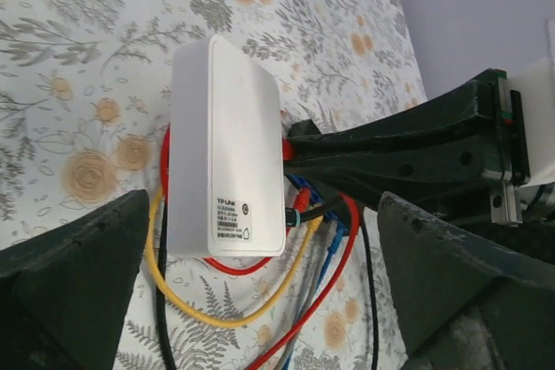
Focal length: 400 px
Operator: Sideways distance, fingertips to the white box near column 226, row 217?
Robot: left: 15 mm
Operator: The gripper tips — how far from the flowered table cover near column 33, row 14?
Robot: 249 mm
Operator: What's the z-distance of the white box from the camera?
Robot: 174 mm
